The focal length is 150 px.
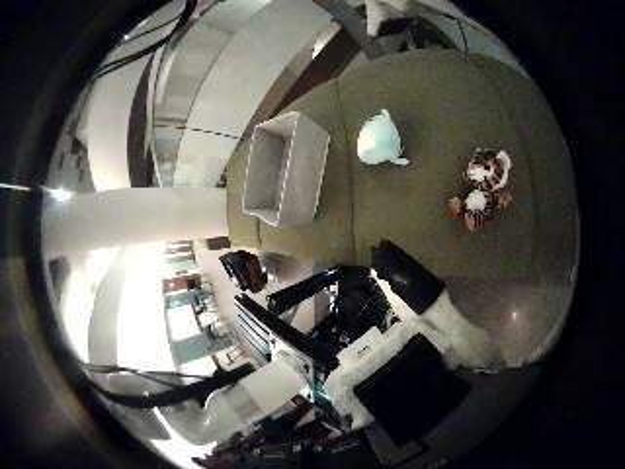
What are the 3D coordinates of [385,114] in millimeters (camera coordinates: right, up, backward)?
(179, 277, -264)

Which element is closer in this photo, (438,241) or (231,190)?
(438,241)

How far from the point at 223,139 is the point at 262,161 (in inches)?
159.86

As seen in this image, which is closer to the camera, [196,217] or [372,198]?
[372,198]

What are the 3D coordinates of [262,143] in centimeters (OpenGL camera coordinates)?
(-18.5, 34.3, -50.9)

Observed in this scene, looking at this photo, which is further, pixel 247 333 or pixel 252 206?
pixel 252 206

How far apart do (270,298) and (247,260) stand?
103.6 centimetres

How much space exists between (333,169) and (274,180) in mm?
273

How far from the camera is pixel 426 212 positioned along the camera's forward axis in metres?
0.304

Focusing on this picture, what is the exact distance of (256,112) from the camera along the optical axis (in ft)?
9.696

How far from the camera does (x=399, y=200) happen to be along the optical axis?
347 millimetres

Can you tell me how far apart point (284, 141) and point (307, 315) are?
4.622 feet

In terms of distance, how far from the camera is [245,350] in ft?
10.143

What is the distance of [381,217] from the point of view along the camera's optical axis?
1.260 feet

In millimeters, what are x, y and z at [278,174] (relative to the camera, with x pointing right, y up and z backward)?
(-140, 249, -619)

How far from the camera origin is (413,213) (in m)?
0.327

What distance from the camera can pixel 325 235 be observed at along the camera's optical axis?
0.517m

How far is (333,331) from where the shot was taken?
591mm

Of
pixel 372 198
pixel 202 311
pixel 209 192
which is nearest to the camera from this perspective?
pixel 372 198

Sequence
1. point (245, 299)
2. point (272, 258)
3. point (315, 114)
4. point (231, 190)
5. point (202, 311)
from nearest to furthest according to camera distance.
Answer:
point (245, 299)
point (315, 114)
point (231, 190)
point (272, 258)
point (202, 311)

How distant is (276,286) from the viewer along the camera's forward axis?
161.9 cm

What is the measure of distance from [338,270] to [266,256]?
50.72 inches

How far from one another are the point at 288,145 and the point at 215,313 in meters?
6.555
